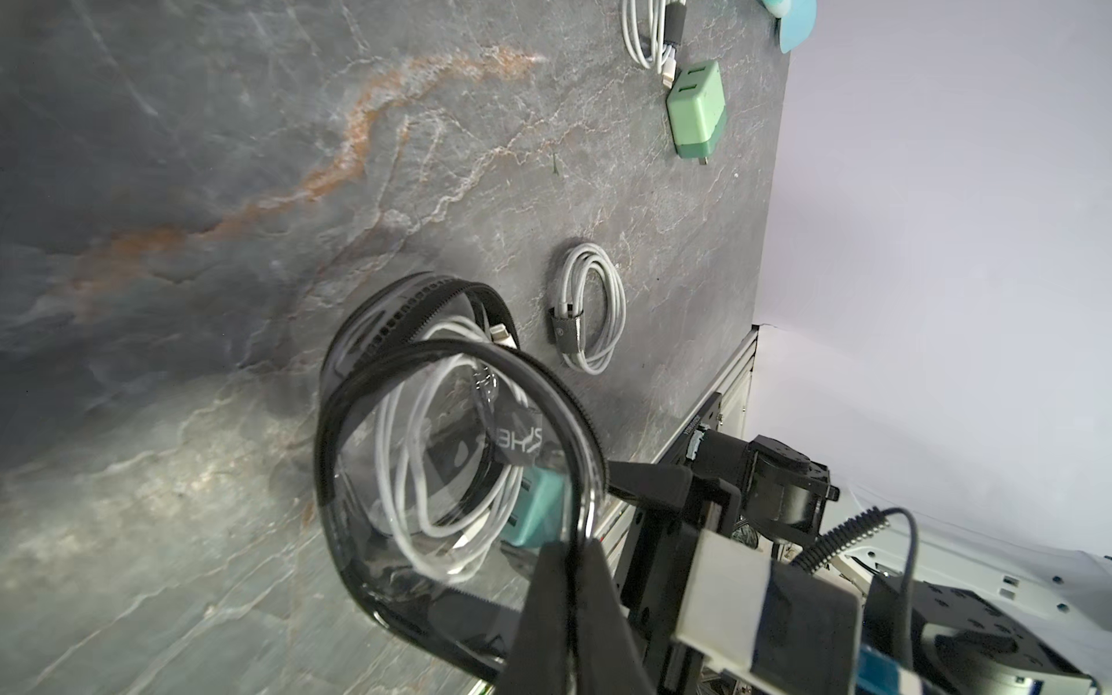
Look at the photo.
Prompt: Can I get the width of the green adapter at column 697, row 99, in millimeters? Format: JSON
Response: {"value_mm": 43}

